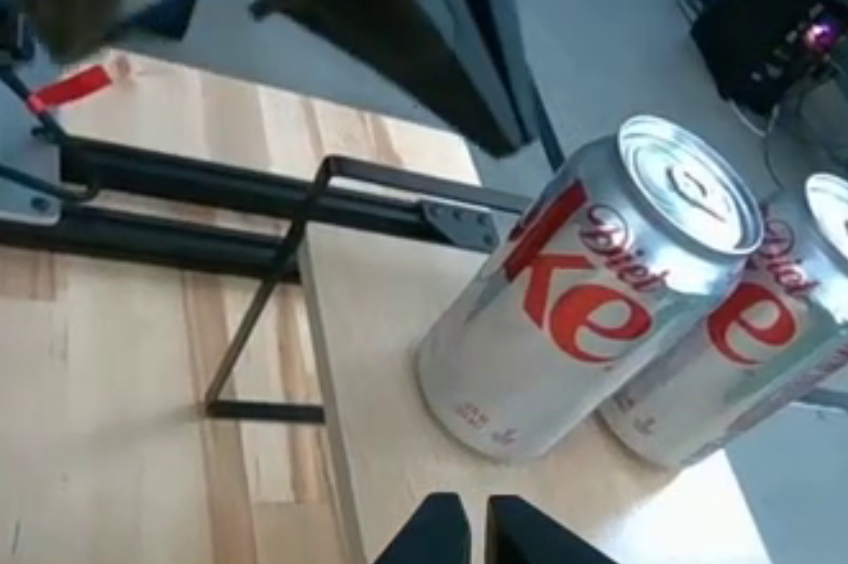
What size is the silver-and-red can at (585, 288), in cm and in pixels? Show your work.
True size ≈ 12.9 cm
Edges: (448, 426), (718, 156)
Size in the image = √((718 − 448)² + (426 − 156)²) = 382 px
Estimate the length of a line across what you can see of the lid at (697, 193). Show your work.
True size ≈ 5.3 cm
Edges: (633, 119), (748, 252)
Size in the image = √((748 − 633)² + (252 − 119)²) = 176 px
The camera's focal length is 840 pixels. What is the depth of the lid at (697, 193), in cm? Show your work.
Distance = focal length × true size ÷ size in the image = 840 × 5.3 ÷ 176 = 25.3 cm
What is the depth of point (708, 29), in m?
3.17
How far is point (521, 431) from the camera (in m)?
0.30
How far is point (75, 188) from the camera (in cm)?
47.0
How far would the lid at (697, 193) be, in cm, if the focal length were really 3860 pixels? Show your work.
Distance = focal length × true size ÷ size in the image = 3860 × 5.3 ÷ 176 = 116.2 cm
